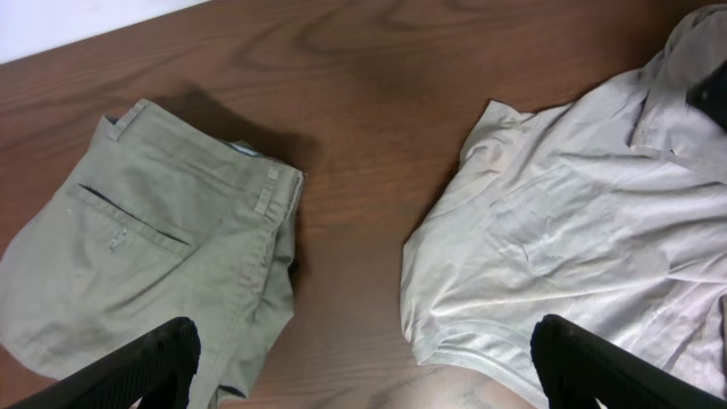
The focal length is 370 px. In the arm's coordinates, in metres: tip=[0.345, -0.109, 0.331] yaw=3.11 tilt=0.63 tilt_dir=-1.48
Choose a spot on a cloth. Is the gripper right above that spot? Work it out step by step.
Cloth: at (155, 243)
Where the gripper would land: (390, 282)
Offset right in the image: about -0.214 m
Offset up in the image: about 0.036 m
Image right, in the arm's axes = (cos(yaw), sin(yaw)) = (cos(3.11), sin(3.11)) = (-1.000, 0.032)
Image up, in the arm's axes = (-sin(yaw), cos(yaw)) = (-0.032, -1.000)
Move = offset right * image right + offset up * image up = -0.214 * (-1.000, 0.032) + 0.036 * (-0.032, -1.000) = (0.213, -0.043) m
New position = tip + move = (0.345, -0.109) + (0.213, -0.043) = (0.558, -0.152) m
Distance to move = sqrt(0.213^2 + (-0.043)^2) = 0.217 m
Lined up (within 0.02 m)? 0.217 >= 0.02, so no
